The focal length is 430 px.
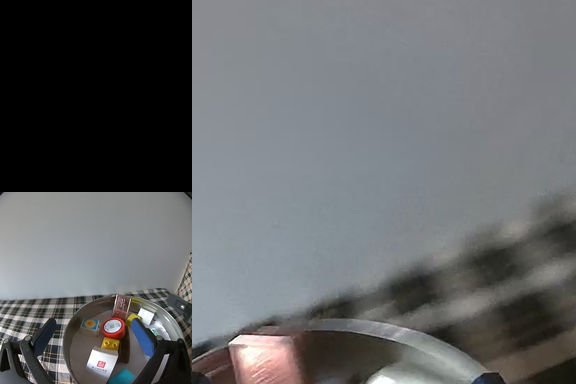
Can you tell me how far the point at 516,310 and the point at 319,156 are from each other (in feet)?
0.60

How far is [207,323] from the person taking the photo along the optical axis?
366 mm

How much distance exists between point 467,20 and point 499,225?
179mm

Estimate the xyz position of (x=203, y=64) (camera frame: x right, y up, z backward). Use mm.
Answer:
(-126, 97, -284)

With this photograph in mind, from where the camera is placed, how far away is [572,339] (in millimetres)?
247

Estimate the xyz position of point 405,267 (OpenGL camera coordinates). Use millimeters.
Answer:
(19, -66, -374)

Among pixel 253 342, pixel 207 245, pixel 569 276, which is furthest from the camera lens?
pixel 207 245

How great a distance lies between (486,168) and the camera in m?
0.35

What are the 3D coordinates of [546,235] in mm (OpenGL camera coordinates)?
(138, -33, -348)

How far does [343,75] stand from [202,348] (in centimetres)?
27.8

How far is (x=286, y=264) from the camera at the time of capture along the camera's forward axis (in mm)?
357

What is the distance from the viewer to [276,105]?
1.004 ft

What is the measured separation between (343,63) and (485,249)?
190mm

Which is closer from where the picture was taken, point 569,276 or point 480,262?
point 569,276

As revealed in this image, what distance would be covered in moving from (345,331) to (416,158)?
15.9 cm

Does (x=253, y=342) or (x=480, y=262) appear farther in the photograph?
(x=480, y=262)

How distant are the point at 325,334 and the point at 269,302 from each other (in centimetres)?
14.8

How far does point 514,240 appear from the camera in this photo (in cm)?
35.6

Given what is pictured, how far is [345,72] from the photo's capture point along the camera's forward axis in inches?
12.05

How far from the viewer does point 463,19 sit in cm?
30.3

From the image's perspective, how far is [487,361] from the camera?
0.26m

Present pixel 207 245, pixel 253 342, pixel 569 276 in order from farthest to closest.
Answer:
1. pixel 207 245
2. pixel 569 276
3. pixel 253 342

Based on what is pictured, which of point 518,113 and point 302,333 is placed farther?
point 518,113
